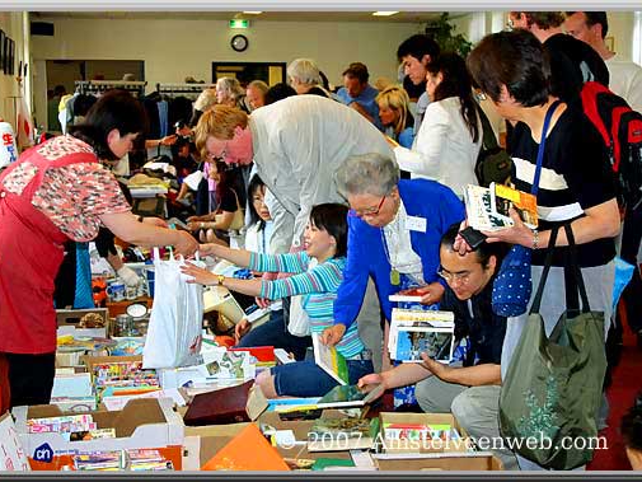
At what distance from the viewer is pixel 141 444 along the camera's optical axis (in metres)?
2.82

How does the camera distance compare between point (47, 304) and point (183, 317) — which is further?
point (183, 317)

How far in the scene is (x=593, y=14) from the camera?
3.67m

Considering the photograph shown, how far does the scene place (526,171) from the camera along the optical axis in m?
2.64

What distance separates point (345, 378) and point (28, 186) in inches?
47.9

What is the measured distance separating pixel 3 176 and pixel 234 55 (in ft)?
49.3

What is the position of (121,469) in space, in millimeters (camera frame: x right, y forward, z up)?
(-525, 2683, -602)

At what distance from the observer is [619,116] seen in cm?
279

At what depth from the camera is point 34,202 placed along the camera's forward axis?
114 inches

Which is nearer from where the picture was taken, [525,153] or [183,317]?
[525,153]

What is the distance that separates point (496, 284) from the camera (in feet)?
8.65

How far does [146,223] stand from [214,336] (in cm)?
117

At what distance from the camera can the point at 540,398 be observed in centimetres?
245

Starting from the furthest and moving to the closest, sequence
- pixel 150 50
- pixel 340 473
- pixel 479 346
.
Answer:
pixel 150 50
pixel 479 346
pixel 340 473

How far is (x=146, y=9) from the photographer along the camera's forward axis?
200cm

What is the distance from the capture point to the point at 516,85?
2525mm

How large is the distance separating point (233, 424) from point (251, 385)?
462 millimetres

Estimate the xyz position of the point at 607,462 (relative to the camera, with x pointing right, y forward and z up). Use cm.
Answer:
(95, 341, -74)

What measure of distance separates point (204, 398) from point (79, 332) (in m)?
1.31

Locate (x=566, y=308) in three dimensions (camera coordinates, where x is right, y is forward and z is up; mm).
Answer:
(616, 2570, -169)

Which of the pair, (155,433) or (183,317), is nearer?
(155,433)

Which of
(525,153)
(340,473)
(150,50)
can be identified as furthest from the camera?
(150,50)

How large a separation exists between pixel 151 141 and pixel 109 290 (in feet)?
18.1
